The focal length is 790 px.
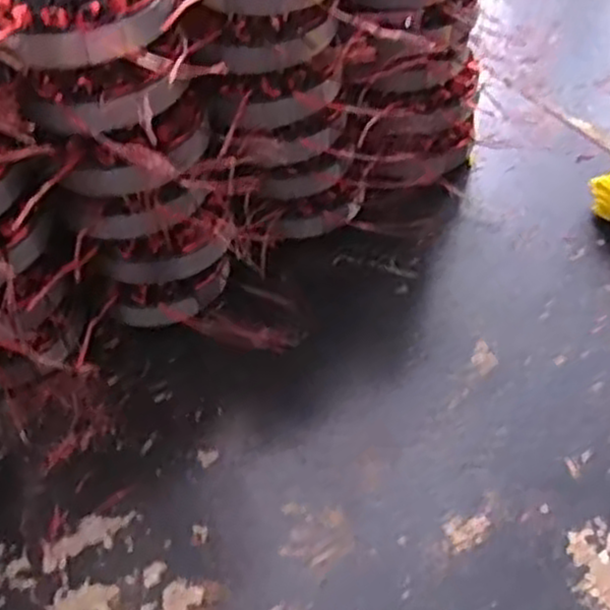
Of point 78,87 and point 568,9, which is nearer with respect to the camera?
point 78,87

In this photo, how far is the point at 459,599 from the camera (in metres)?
0.36

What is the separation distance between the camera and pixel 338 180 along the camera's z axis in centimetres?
47.8

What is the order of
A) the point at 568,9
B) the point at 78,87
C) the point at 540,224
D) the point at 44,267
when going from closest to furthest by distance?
1. the point at 78,87
2. the point at 44,267
3. the point at 540,224
4. the point at 568,9

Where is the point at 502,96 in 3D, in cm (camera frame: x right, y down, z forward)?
(14.7, -15.6, 59.4)

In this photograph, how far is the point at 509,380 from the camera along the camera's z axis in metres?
0.44

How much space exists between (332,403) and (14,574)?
0.581 ft

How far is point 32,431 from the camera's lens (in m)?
0.41

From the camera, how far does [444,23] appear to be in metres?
0.45

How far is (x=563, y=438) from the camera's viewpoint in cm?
41.3

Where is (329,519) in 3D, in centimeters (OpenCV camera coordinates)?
(1.2, 10.1, 38.4)

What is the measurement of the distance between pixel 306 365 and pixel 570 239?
189 mm

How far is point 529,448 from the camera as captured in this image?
1.342 feet

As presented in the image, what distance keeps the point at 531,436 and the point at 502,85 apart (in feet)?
0.99

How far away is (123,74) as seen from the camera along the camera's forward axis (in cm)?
35.3

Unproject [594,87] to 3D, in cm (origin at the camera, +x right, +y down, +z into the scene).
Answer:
(21.6, -16.3, 60.0)

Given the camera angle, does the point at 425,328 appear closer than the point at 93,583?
No

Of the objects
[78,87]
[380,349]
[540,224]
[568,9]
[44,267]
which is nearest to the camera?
[78,87]

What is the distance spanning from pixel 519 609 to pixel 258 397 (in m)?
0.16

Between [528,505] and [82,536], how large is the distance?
0.21 m

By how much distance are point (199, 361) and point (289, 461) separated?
0.270 feet

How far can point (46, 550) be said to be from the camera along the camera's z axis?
1.216 ft

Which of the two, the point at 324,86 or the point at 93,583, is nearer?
the point at 93,583
